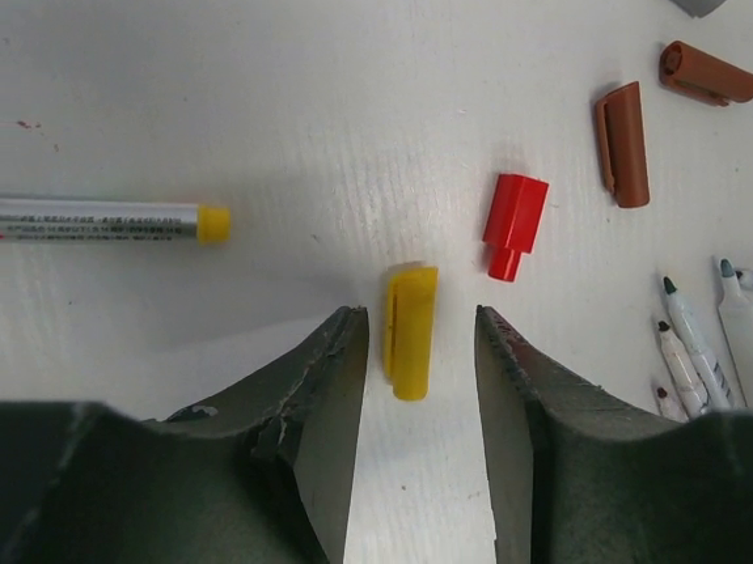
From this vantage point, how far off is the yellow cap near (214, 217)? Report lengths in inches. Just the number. 5.2
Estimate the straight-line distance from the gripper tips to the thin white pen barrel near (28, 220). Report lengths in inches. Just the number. 3.9
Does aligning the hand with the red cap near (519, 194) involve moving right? Yep.
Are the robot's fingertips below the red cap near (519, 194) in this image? Yep.
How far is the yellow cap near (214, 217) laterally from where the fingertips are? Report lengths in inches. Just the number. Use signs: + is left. 2.1
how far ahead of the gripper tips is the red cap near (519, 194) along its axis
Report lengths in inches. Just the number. 1.4
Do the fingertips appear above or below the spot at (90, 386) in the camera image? Above.
